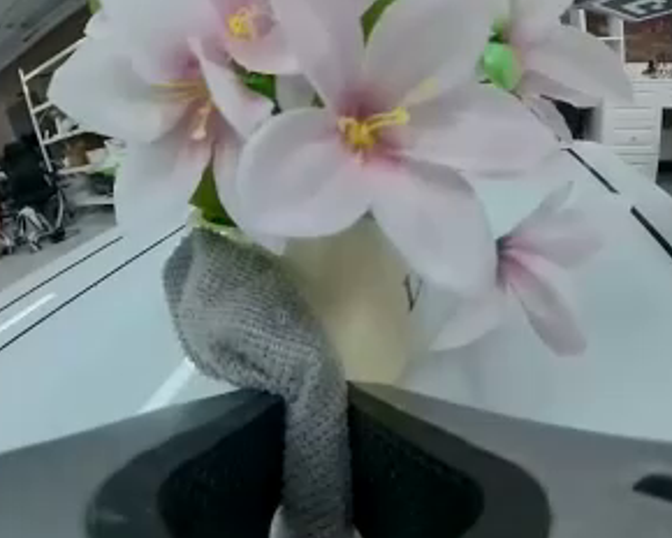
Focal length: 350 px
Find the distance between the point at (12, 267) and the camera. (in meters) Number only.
2.477

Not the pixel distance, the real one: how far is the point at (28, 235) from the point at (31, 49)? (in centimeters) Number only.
272.2

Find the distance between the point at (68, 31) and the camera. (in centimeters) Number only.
290.4

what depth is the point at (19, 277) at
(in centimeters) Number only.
226.6

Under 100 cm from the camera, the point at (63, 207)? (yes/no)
no

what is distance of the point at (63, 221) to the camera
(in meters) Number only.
3.436

